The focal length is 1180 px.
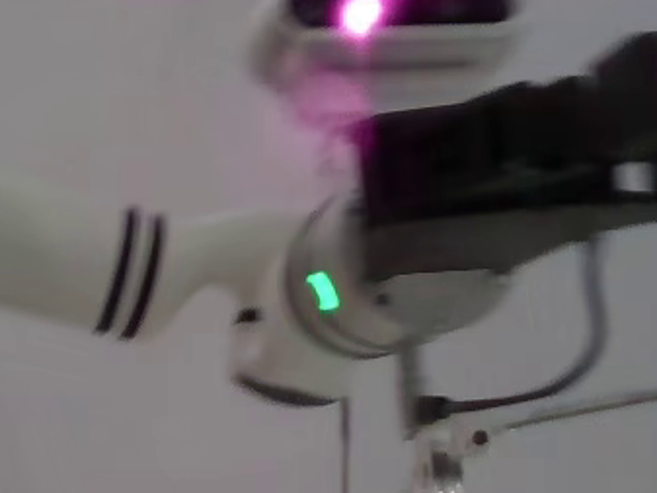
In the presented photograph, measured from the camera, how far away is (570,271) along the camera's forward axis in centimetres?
87.1

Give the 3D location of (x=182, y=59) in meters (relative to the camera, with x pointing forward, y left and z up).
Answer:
(0.834, 0.104, 0.133)

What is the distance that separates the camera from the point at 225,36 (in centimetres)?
83.5

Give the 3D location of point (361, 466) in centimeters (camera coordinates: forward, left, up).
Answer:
(86.6, -2.4, -16.1)

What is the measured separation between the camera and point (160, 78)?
83.3 cm

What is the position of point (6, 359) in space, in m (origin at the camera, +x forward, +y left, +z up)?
(0.840, 0.233, -0.082)

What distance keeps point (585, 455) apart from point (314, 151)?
295mm

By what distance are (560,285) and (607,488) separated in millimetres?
151

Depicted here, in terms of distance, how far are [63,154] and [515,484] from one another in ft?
1.328

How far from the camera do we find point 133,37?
2.722 ft

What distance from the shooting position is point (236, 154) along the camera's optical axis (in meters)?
0.841

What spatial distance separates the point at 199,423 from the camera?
2.805 ft

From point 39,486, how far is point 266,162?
0.287m

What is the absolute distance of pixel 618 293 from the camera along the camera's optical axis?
34.49 inches

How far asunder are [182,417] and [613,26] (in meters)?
0.417

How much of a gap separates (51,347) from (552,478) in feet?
1.232

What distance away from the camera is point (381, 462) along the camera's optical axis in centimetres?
86.7

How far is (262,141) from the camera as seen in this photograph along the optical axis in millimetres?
842
